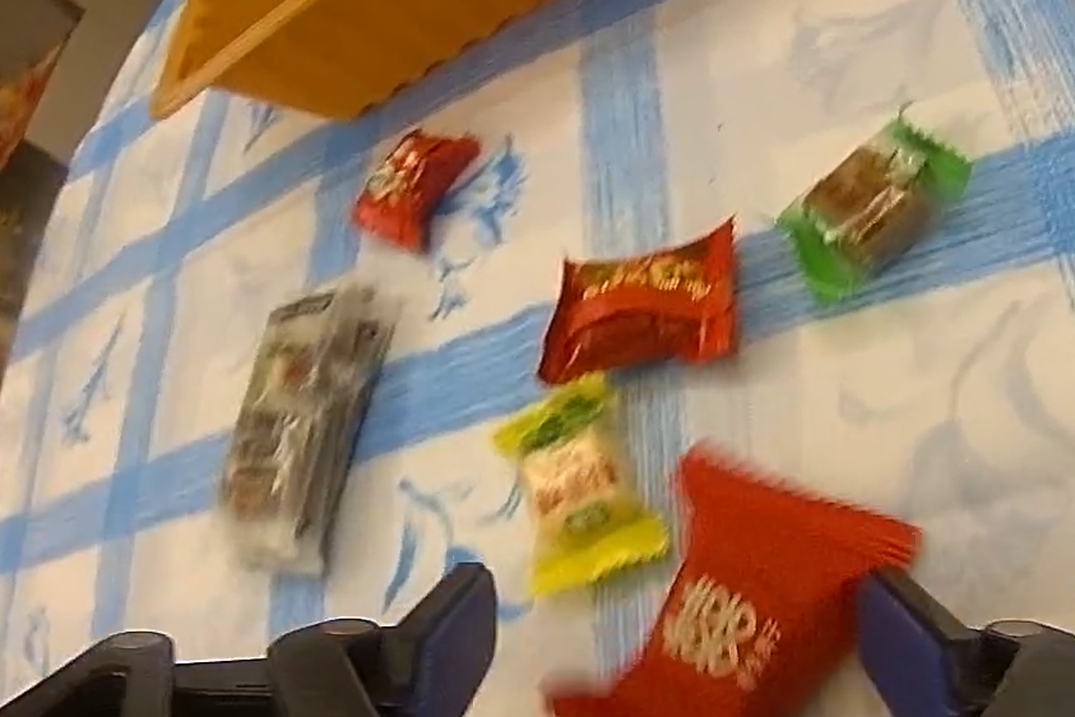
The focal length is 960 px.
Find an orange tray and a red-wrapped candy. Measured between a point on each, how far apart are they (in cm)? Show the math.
Orange tray: at (305, 17), depth ≈ 27.0 cm
Red-wrapped candy: at (404, 189), depth ≈ 27.5 cm
Offset in the image plane ≈ 6.6 cm
Depth offset = 27.5 - 27.0 = 0.5 cm
Distance = √(offset in the image plane² + depth offset²) = √(6.6² + 0.5²) = 6.6 cm
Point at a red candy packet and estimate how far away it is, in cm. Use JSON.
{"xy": [758, 610], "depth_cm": 16.3}
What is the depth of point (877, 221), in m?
0.19
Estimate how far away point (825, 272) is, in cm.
19.4
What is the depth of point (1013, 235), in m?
0.19
